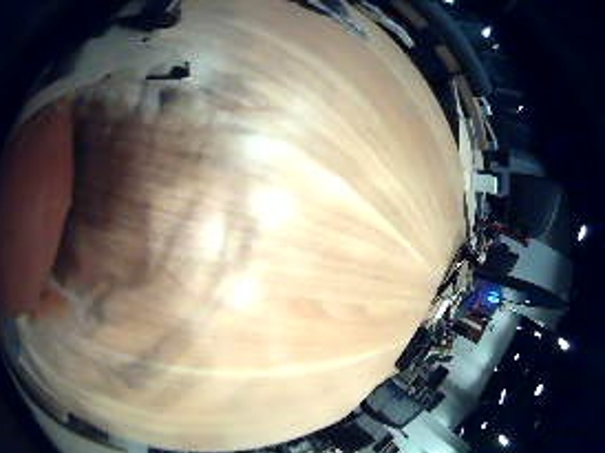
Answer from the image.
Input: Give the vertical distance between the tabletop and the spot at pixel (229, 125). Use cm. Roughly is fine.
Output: about 0 centimetres
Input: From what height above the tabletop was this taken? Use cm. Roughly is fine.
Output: about 9 centimetres
